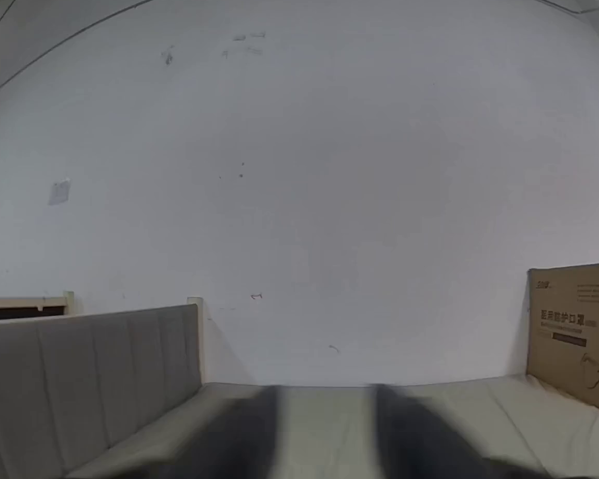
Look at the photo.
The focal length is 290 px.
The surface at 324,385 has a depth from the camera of 114.4 centimetres.
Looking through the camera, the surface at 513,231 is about 112.9 centimetres away.
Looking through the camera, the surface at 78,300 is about 138.6 centimetres away.
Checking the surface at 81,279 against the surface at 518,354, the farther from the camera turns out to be the surface at 81,279.
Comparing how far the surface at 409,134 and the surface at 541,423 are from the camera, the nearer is the surface at 541,423.
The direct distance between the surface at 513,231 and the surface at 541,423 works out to 87.3 centimetres.
